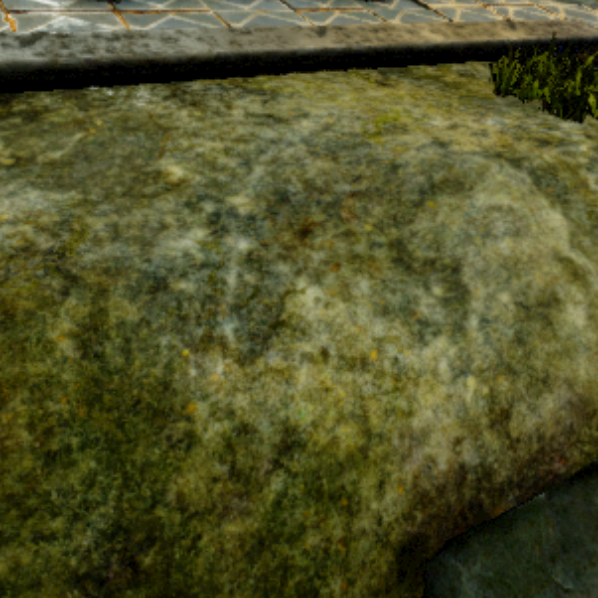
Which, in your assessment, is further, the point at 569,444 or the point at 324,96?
the point at 324,96

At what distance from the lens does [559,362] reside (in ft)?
13.0

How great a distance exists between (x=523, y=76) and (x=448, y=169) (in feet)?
8.55

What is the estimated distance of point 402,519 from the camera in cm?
385

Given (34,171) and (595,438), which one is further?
(34,171)

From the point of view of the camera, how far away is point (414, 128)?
542cm

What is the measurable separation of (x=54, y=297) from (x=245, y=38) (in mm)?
3874

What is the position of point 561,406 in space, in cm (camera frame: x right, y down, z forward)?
(166, 67, 390)

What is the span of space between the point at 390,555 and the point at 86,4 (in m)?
6.40

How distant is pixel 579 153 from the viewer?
502 centimetres

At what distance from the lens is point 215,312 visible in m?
4.07

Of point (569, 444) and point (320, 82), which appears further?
point (320, 82)

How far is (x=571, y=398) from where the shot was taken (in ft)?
12.8

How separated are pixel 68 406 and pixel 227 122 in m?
2.83

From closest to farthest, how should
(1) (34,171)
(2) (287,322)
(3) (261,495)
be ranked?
1. (3) (261,495)
2. (2) (287,322)
3. (1) (34,171)

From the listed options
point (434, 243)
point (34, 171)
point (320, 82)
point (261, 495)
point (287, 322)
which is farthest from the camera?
point (320, 82)

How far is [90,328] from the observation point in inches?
152

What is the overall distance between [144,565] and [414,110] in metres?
4.39

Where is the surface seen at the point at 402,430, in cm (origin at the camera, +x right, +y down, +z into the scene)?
(65, 79, 389)

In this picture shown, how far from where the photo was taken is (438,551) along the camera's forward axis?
151 inches

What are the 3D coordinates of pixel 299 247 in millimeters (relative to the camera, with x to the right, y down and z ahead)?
(19, -363, 4345)

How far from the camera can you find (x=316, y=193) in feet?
15.4

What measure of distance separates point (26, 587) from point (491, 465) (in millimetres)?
2603
